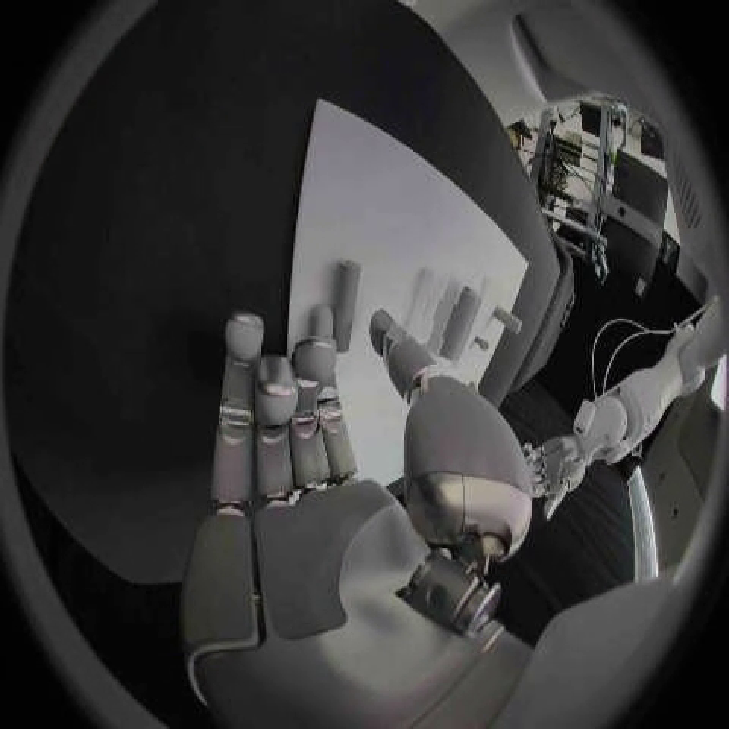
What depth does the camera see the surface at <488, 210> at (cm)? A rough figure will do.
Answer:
18 cm.
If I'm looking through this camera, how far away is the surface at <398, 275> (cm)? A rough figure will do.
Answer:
16 cm.
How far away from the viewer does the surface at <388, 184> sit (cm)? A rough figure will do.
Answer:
12 cm.
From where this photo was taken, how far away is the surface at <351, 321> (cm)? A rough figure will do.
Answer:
14 cm.
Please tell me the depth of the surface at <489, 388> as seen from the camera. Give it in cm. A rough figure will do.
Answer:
47 cm.
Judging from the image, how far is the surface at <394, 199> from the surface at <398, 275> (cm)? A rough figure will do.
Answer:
5 cm.
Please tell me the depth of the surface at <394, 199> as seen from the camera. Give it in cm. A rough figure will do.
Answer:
13 cm.
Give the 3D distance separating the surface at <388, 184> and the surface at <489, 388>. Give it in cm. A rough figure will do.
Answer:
49 cm.
